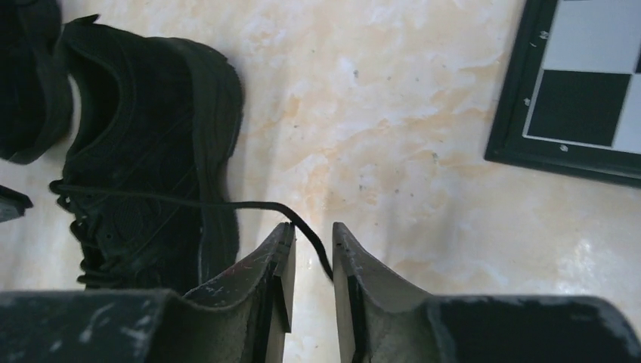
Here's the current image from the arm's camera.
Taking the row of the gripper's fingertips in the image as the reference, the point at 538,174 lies above it.
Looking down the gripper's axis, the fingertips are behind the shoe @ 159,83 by 4.5 inches.
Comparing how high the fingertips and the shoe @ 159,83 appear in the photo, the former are lower.
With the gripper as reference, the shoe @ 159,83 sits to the left.
